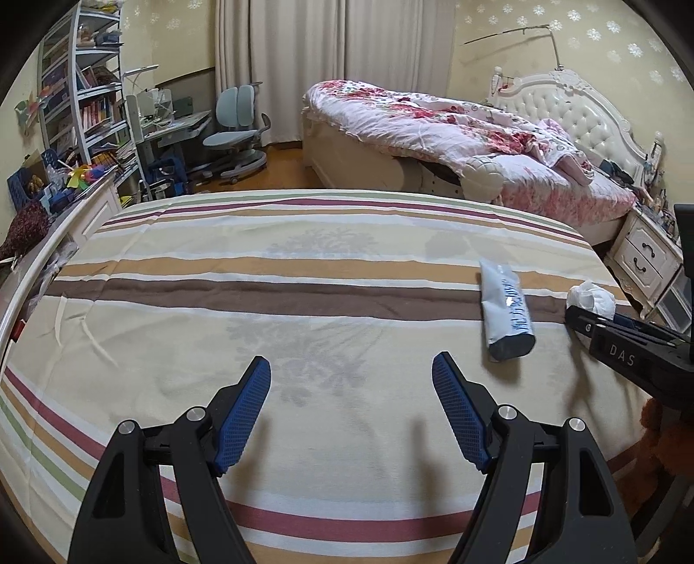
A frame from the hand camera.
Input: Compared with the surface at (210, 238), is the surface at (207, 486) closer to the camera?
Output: yep
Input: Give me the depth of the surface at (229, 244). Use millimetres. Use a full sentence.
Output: The picture puts the surface at (229, 244) at a depth of 228 mm.
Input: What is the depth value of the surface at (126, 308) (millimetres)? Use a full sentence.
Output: In camera coordinates, the surface at (126, 308) has a depth of 168 mm.
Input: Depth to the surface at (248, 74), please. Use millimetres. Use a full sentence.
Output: The depth of the surface at (248, 74) is 1684 mm.
